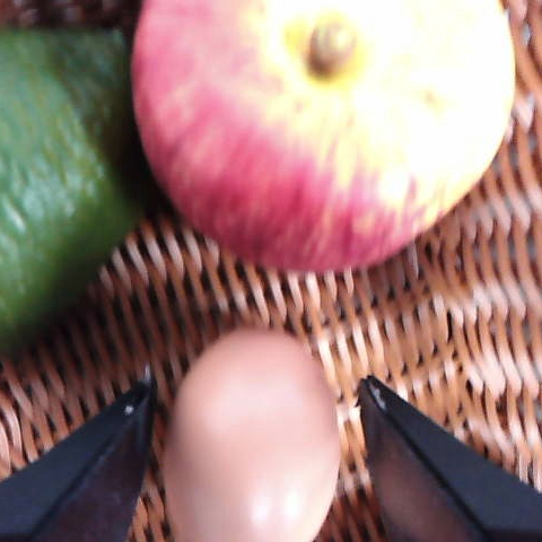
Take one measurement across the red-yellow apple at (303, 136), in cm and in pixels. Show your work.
Real size ≈ 6.2 cm
Edge pixels: (141, 136), (503, 136)
Apparent size = 503 - 141 = 362 px
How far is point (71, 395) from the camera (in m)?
0.15
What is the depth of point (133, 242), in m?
0.14
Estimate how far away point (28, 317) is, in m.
0.11
